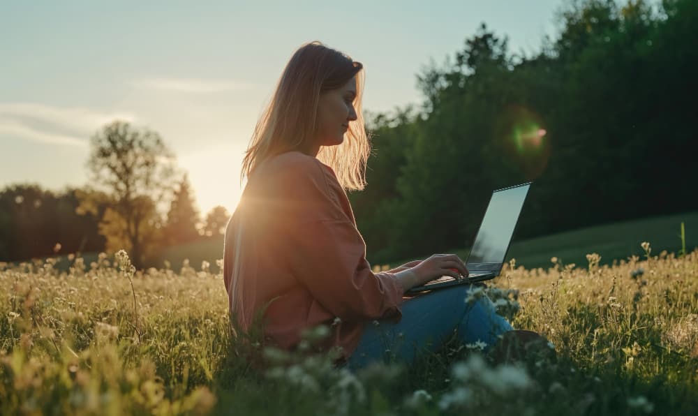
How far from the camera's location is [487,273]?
11.7ft

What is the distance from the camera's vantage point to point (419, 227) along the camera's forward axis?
45531 mm

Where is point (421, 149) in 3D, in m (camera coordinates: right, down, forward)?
(5.54, -4.52, 44.16)

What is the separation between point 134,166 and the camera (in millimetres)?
49219

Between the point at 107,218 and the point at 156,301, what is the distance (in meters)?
45.3

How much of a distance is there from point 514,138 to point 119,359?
41.6 m

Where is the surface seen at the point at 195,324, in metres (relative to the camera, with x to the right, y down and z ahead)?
(-1.30, 0.99, 4.90)

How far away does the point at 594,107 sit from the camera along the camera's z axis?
3688 centimetres

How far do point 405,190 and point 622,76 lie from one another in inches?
680

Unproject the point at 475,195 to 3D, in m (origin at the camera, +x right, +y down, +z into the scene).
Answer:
(9.53, -0.97, 43.34)

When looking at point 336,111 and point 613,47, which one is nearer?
point 336,111

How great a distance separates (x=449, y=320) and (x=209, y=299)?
11.1ft

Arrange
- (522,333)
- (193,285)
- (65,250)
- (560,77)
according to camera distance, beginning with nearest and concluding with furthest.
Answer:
(522,333)
(193,285)
(560,77)
(65,250)

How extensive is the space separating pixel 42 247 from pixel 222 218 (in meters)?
22.3

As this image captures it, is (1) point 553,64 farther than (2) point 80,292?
Yes

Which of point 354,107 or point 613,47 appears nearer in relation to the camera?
point 354,107

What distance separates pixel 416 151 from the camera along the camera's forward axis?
44.8 meters

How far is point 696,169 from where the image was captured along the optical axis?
115ft

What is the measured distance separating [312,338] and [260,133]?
6.11 feet

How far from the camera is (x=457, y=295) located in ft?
11.2

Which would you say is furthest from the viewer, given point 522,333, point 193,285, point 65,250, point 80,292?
point 65,250

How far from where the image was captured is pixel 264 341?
116 inches

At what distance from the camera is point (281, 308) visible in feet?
10.4
